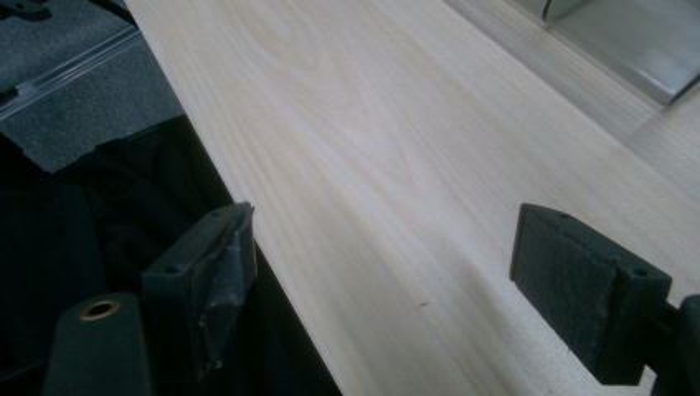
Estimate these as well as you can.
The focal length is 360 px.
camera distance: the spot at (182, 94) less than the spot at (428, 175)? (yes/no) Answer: no
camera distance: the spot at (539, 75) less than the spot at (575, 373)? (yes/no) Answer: no
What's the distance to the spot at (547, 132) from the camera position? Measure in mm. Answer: 142 millimetres
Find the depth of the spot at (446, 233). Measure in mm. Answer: 131 millimetres
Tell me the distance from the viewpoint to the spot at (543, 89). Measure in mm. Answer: 150 millimetres
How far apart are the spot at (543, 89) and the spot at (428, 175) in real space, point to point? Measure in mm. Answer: 63 millimetres
